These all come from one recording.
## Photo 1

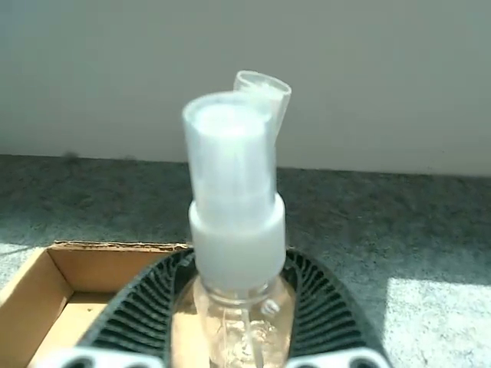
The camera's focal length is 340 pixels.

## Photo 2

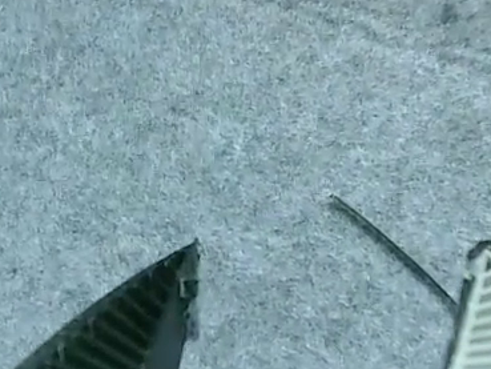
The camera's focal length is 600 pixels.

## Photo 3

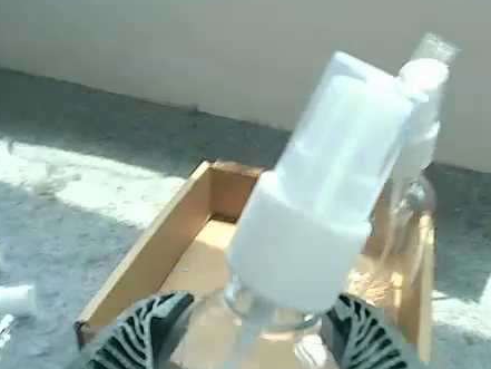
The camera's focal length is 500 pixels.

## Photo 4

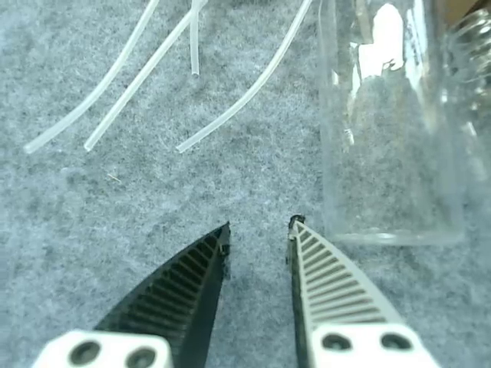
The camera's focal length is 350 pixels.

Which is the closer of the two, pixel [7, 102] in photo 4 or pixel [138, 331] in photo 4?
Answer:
Pixel [138, 331] in photo 4, it seems.
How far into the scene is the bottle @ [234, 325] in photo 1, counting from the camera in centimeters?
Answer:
Roughly 10.2 cm.
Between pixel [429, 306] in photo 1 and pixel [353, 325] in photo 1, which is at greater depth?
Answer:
My answer is pixel [429, 306] in photo 1.
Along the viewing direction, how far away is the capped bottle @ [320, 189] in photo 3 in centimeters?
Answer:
The depth is 7.8 cm.
